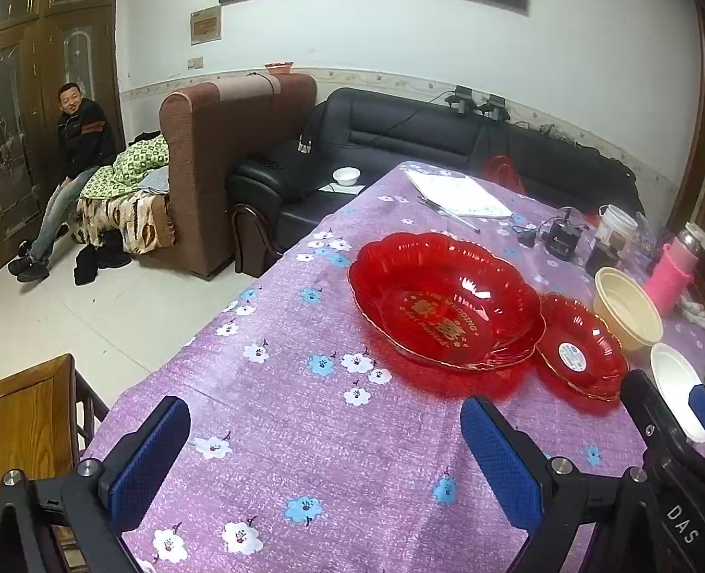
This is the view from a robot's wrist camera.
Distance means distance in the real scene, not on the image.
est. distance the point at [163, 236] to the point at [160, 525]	147 centimetres
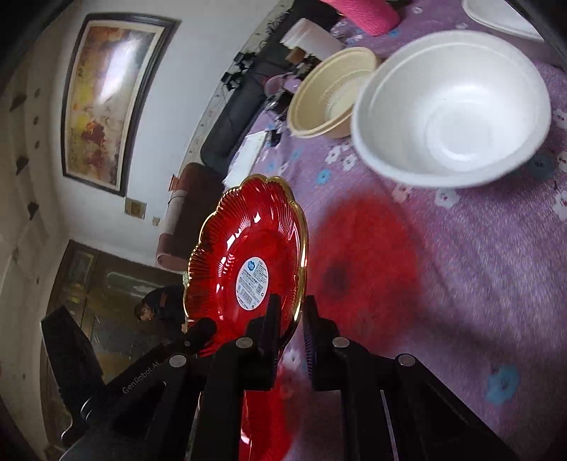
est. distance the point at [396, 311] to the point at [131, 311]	341 centimetres
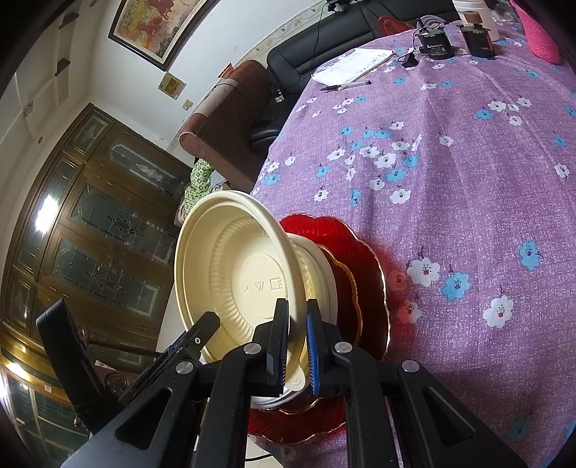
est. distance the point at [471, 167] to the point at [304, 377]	22 centimetres
